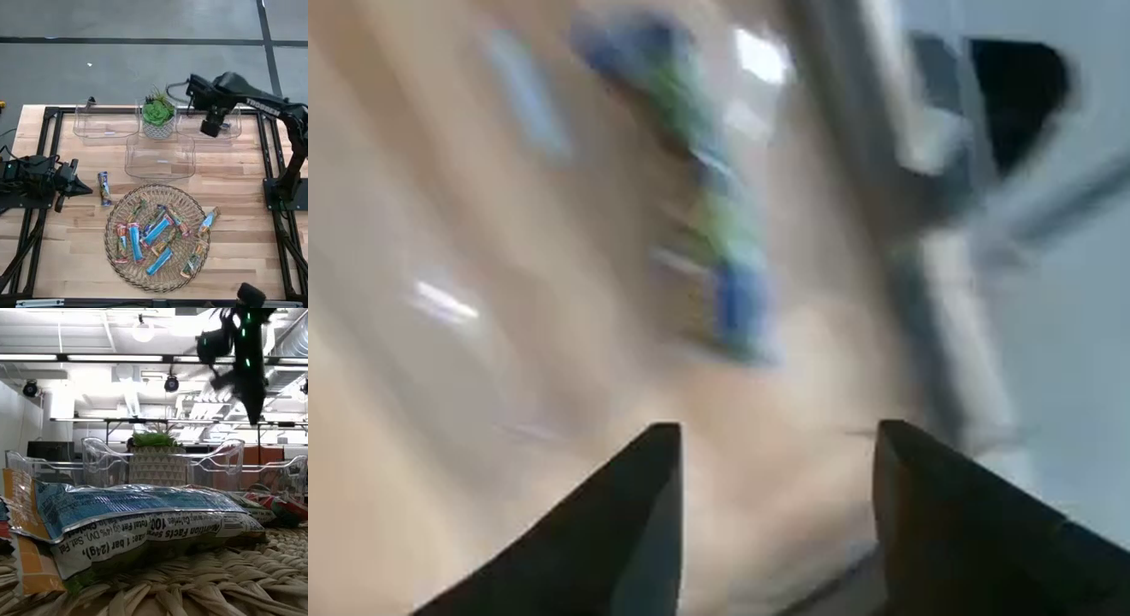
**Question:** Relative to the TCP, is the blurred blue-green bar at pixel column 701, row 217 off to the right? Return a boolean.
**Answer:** False

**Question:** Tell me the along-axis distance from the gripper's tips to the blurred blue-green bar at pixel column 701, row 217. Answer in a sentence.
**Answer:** The gripper's remaining advance to be level with the blurred blue-green bar at pixel column 701, row 217 is 19.3 cm.

